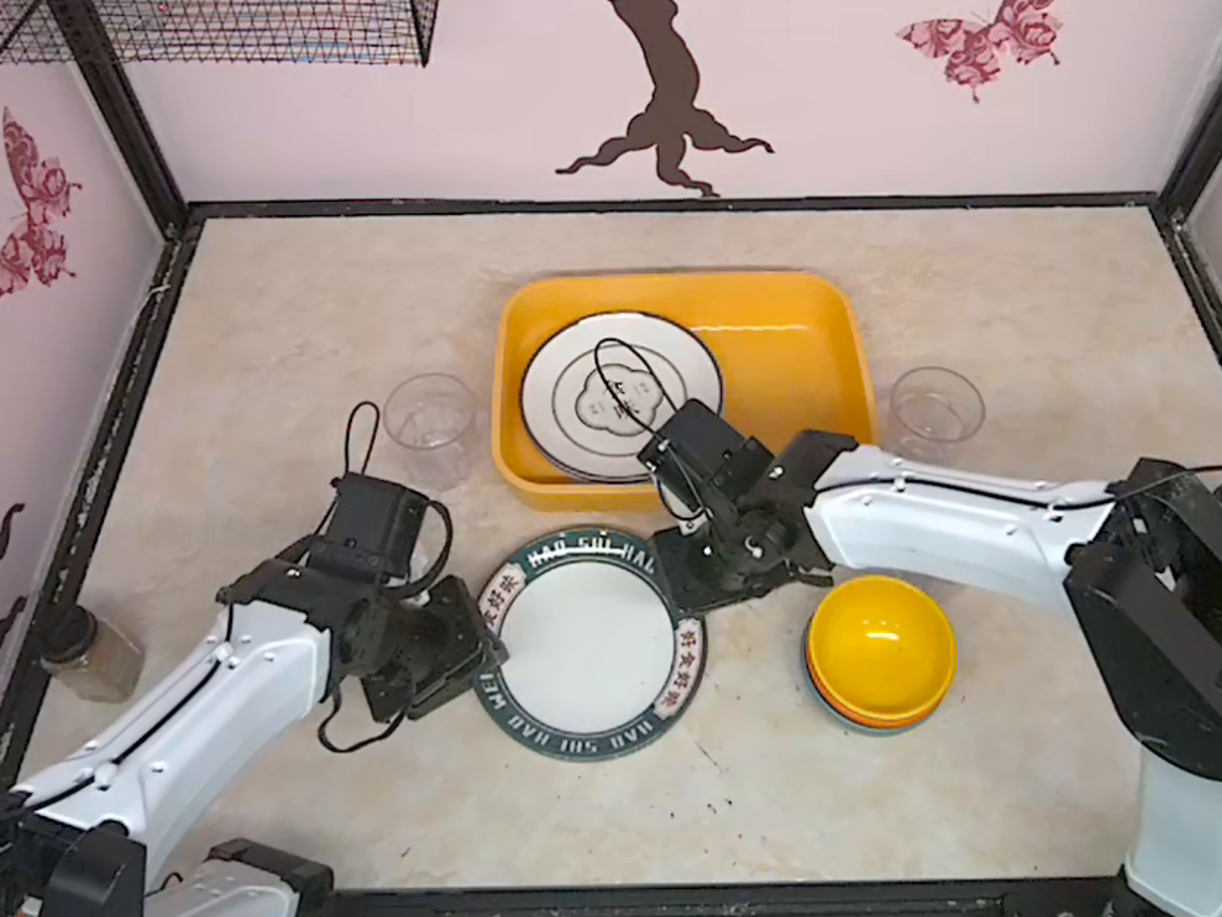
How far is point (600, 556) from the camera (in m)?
0.944
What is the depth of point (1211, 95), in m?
1.162
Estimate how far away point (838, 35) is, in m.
1.129
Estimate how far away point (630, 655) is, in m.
0.890
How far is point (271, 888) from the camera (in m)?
0.635
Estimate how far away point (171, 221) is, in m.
1.248
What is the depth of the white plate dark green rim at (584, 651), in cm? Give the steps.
True size ≈ 19.8 cm
Edge pixels: (525, 548), (642, 754)
Size in the image = sqrt((642 - 525)^2 + (754 - 548)^2) = 237 px
Focal length ≈ 1060 px
Depth = focal length * true size / size in the image = 1060 * 19.8 / 237 = 88.6 cm
